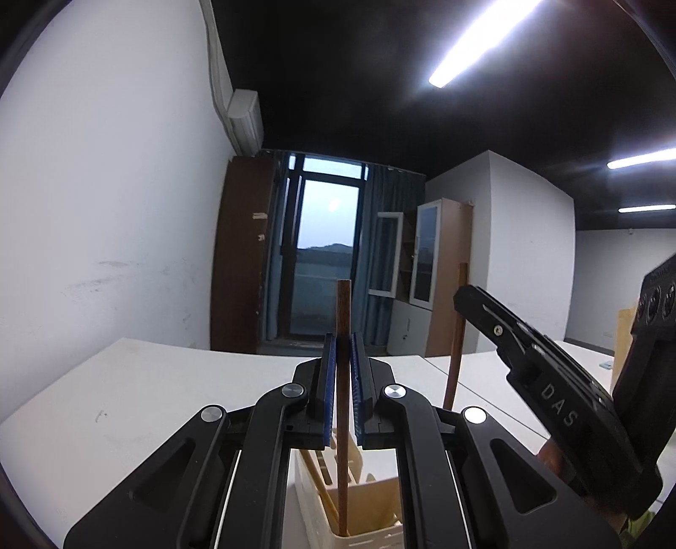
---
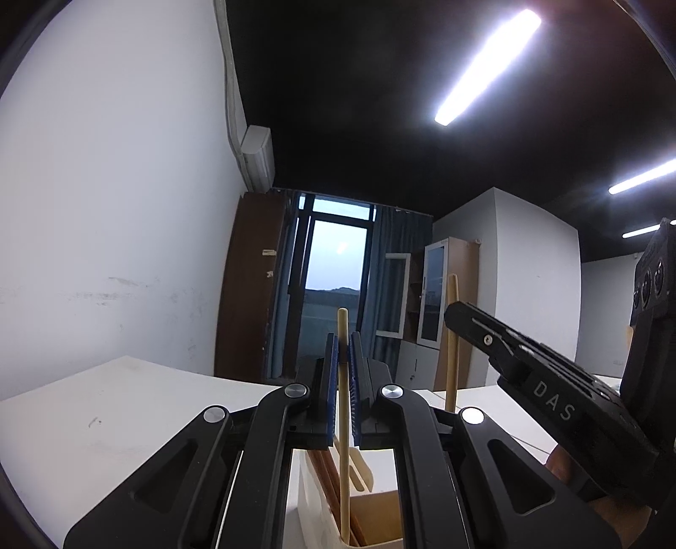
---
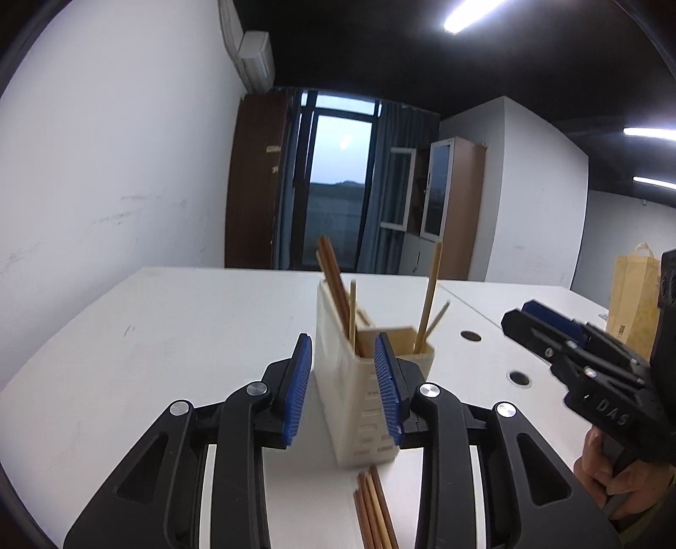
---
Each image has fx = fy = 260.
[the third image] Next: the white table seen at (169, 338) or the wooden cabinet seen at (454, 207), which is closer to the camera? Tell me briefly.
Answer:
The white table sits closer.
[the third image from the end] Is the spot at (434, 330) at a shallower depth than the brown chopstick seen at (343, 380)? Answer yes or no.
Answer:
no
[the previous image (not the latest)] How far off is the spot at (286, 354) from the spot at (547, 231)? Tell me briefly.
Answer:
roughly 3.22 meters
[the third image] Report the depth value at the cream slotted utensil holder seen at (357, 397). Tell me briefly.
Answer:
Around 0.19 meters.
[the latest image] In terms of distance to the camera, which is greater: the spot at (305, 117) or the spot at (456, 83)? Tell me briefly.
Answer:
The spot at (305, 117) is further.
